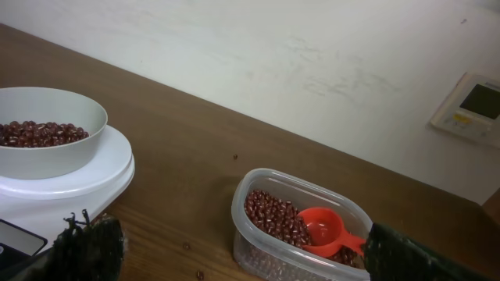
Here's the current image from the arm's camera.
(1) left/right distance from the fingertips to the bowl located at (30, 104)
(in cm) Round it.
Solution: 25 centimetres left
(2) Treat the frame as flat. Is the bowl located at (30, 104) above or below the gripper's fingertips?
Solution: above
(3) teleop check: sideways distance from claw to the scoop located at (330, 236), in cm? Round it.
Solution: 9 centimetres right
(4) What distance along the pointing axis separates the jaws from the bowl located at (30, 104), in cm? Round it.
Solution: roughly 20 centimetres
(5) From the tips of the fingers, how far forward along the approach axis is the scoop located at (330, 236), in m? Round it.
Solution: roughly 0.14 metres
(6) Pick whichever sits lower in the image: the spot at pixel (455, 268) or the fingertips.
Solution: the spot at pixel (455, 268)
